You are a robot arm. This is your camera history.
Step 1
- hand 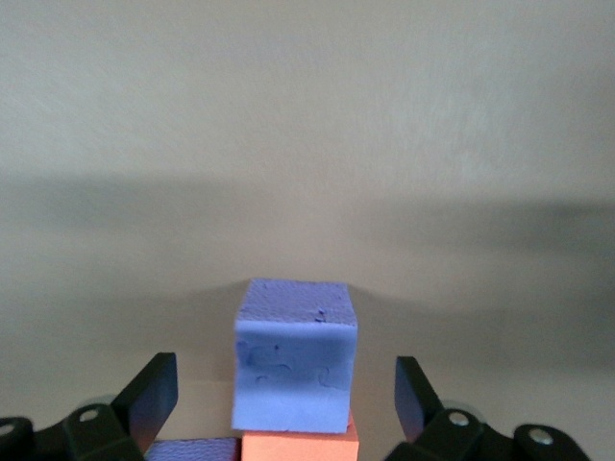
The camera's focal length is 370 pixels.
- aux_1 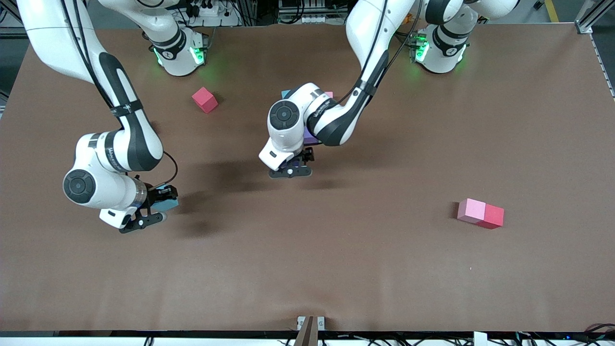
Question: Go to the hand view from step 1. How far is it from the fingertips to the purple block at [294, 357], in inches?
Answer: 0.3 inches.

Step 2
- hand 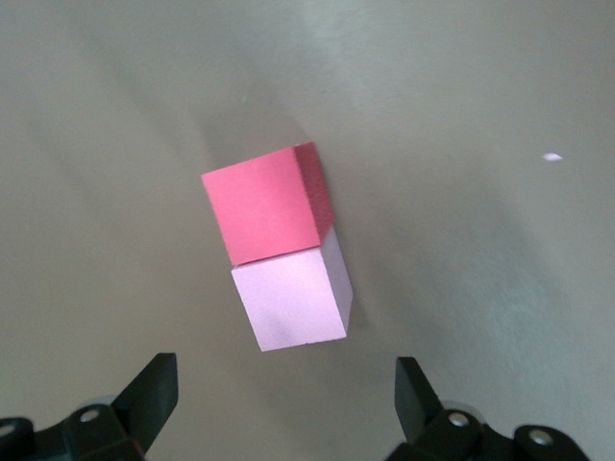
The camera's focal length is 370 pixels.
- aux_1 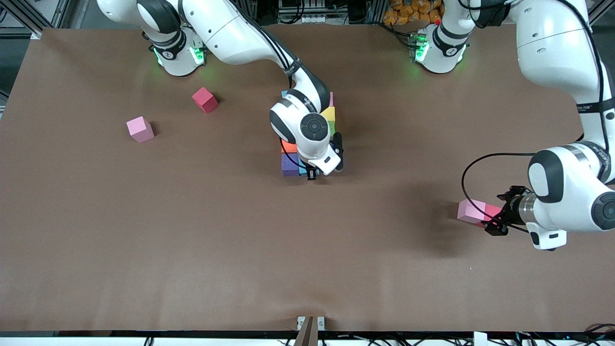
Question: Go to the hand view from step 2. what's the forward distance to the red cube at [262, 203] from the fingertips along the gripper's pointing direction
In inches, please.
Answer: 2.4 inches.

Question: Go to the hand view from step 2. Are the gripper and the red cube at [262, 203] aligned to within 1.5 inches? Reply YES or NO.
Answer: NO.

